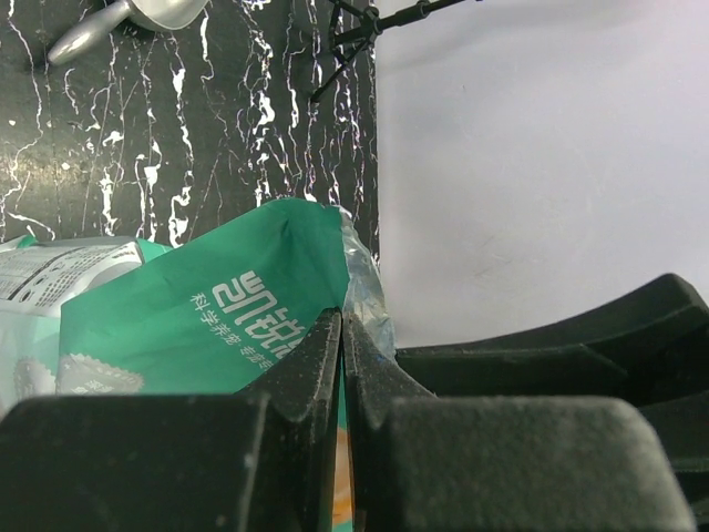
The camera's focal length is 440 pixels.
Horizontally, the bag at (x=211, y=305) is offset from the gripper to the left.
